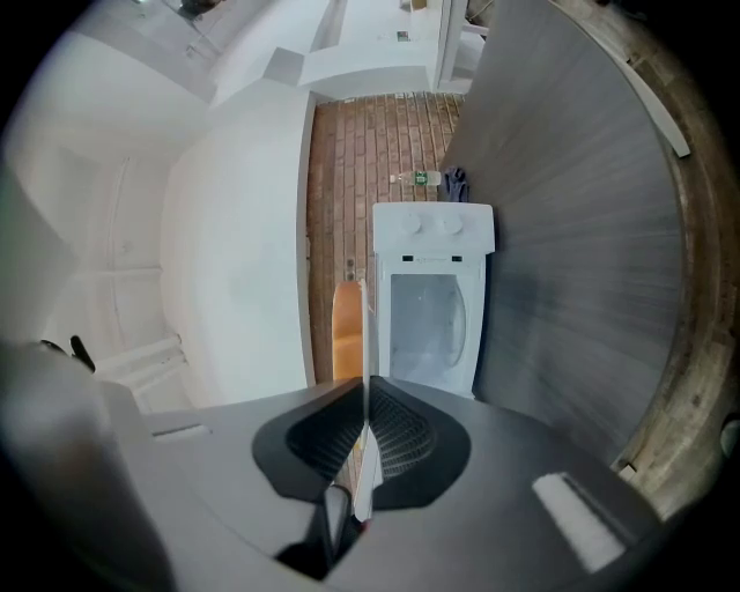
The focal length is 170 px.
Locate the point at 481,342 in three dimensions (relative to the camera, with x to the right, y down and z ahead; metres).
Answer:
(0.269, 0.120, 0.371)

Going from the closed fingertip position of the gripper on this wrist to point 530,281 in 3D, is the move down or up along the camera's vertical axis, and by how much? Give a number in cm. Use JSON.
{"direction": "up", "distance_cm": 7.1}

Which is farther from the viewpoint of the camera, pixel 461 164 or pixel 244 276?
pixel 244 276

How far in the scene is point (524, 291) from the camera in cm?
22.7

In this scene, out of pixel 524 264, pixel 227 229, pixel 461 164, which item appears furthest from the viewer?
pixel 227 229

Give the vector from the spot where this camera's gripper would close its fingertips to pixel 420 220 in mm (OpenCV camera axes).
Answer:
(99, -187, 194)

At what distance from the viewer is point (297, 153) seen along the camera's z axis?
0.69 metres

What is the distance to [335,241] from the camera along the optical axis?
2.831ft

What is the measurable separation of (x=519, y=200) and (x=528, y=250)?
0.280 feet

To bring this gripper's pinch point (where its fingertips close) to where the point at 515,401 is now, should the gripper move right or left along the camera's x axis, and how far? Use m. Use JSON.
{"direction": "right", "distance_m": 0.253}

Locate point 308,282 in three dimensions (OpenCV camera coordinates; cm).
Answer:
(-33.2, -5.5, 90.0)

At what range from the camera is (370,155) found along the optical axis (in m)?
0.77

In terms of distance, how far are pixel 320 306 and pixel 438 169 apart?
93.7 cm

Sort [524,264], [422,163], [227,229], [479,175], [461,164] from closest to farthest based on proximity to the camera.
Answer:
[524,264] < [479,175] < [461,164] < [422,163] < [227,229]

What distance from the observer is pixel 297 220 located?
2.493 feet

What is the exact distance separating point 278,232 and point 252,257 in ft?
0.68

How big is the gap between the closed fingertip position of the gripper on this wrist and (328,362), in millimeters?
960

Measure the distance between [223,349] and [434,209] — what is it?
140.0 centimetres

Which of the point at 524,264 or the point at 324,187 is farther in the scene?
the point at 324,187

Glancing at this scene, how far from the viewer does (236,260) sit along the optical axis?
2.730 feet

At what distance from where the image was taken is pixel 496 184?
271mm

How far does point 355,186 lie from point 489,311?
0.82 metres

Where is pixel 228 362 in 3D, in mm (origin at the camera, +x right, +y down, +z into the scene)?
(-977, 479, 959)

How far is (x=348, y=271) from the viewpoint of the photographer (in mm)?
874

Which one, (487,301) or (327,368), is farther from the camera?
(327,368)

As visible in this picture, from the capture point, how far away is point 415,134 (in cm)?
70.8

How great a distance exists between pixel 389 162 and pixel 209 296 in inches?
53.02
